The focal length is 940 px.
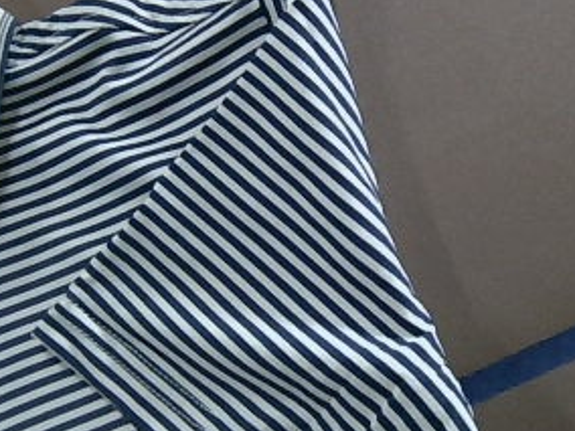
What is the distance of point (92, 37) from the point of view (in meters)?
0.37

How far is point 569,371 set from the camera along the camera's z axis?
0.980 ft

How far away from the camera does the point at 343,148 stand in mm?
324

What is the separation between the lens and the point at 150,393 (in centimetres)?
34.1

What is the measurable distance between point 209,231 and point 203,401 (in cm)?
6.1

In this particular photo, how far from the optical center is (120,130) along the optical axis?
1.211 feet

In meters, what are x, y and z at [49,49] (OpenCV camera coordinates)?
(-0.094, -0.066, 0.377)

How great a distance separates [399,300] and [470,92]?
0.259 ft

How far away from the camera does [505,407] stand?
30.4cm

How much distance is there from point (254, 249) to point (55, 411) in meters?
0.10

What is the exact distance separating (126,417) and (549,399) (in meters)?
0.15

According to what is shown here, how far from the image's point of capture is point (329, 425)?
1.020ft

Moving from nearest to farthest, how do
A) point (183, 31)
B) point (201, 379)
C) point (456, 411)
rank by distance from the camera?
1. point (456, 411)
2. point (201, 379)
3. point (183, 31)

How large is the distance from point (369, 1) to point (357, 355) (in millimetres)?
133

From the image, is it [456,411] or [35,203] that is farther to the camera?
[35,203]

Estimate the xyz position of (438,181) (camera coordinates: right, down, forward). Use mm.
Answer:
(53, -12, 326)

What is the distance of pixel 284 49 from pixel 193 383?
4.89 inches

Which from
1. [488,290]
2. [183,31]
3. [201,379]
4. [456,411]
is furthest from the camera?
[183,31]

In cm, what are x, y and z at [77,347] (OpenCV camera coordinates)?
(-7.8, 4.9, 35.2)

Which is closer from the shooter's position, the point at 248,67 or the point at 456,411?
the point at 456,411

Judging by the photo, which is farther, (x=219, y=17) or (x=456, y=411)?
(x=219, y=17)

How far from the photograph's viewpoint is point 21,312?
14.51 inches

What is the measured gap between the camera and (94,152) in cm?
36.4
